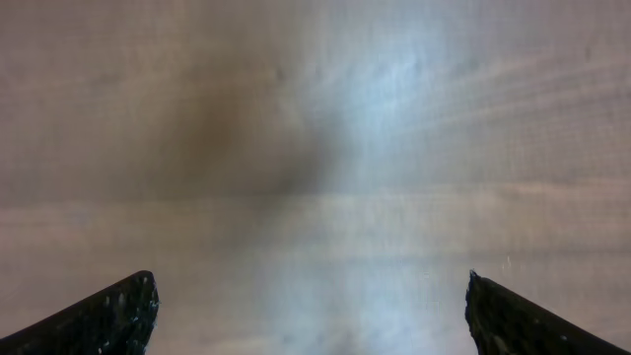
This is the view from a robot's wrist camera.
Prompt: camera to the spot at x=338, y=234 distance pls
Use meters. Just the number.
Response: 0.332

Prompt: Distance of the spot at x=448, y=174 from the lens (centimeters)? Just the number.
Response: 32.0

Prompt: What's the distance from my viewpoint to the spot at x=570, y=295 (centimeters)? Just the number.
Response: 35.4

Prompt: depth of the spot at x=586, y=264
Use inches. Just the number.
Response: 13.6

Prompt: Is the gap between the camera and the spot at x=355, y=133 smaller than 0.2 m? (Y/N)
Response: N

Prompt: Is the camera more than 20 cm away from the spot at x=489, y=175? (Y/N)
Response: Y

